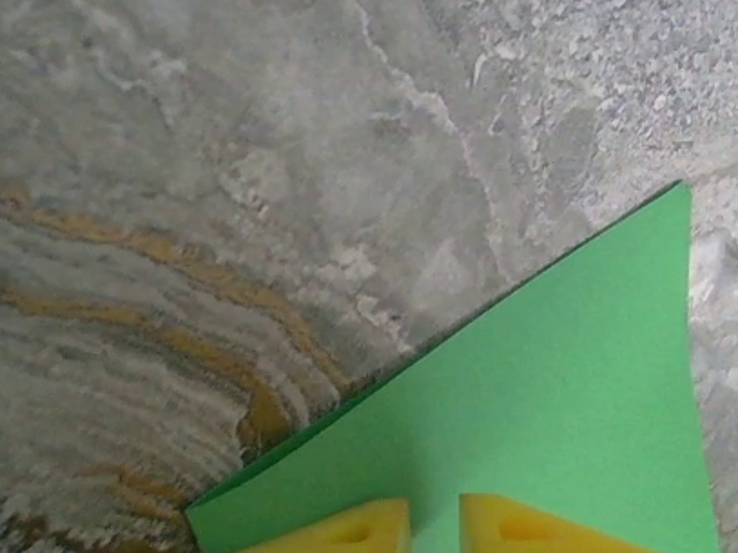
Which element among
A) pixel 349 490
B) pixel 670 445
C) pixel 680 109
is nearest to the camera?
pixel 349 490

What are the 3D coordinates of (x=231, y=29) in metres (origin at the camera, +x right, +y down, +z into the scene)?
(-0.012, -0.022, 0.064)

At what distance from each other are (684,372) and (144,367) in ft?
0.36

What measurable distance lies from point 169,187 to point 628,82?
0.07m

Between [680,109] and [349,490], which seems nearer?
[349,490]

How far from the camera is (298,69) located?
6.9cm

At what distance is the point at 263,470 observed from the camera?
0.08 m

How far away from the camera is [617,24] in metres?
0.10

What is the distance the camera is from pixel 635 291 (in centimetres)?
11.7

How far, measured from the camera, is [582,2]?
0.09 metres

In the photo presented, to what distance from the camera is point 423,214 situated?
0.276 feet

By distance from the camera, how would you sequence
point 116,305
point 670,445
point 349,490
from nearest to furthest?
point 116,305, point 349,490, point 670,445

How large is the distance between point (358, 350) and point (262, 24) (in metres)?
0.04

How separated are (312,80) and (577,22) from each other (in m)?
0.04

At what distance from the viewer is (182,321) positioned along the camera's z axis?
0.07 metres

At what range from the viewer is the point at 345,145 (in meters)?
0.07

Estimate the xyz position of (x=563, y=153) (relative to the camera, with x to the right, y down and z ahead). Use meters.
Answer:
(0.027, -0.017, 0.098)

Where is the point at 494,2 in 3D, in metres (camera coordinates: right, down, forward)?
(0.015, -0.033, 0.083)

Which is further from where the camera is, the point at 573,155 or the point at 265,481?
the point at 573,155

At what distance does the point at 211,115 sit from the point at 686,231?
95 mm

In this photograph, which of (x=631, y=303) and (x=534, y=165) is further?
(x=631, y=303)

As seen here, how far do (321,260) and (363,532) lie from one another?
0.101 feet

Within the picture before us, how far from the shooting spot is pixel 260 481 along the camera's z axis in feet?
0.25
